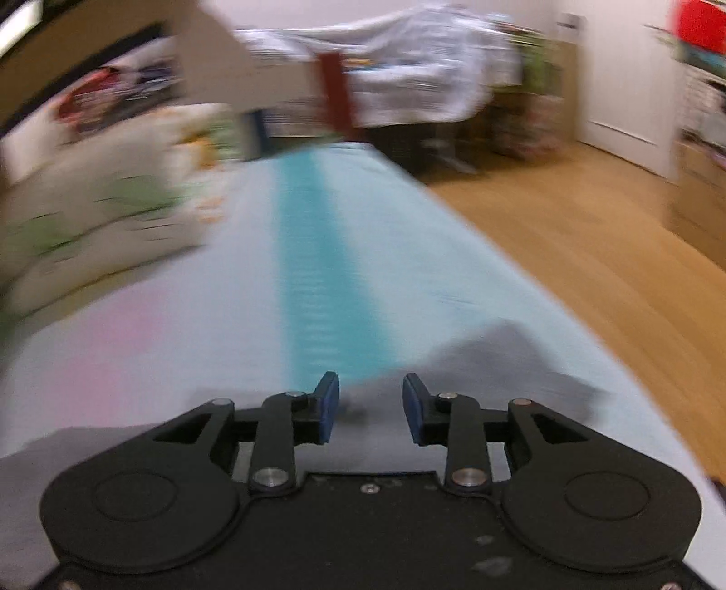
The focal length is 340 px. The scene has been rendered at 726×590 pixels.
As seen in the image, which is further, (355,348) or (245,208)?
(245,208)

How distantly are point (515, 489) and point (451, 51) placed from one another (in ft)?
6.111

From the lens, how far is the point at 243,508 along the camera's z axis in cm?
4.7

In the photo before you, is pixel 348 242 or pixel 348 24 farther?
pixel 348 24

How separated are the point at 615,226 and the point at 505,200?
1.608ft

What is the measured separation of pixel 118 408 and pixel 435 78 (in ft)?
5.104

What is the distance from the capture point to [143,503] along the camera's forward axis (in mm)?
41

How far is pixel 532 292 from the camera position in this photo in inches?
13.21

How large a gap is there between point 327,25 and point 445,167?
3.415 ft

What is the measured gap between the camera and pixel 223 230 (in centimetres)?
59.4

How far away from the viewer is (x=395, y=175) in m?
0.671

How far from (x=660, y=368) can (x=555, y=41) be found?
2135mm

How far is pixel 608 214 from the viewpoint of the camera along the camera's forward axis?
45.01 inches

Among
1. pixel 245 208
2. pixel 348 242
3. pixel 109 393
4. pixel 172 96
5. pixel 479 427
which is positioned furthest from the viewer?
pixel 172 96

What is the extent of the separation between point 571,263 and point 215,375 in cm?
101.3

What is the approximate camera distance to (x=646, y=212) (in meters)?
1.147

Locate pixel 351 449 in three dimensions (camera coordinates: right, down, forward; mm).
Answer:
(-16, 107, 230)

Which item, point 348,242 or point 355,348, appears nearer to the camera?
point 355,348

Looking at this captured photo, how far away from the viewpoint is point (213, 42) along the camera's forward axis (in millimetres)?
676

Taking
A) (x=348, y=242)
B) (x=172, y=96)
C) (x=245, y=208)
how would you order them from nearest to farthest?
(x=348, y=242) → (x=245, y=208) → (x=172, y=96)

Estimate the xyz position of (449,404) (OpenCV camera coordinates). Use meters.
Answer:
(0.021, 0.029, 0.091)

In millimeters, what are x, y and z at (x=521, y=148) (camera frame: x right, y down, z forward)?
(839, -874, 1644)

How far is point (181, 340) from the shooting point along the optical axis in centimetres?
36.7
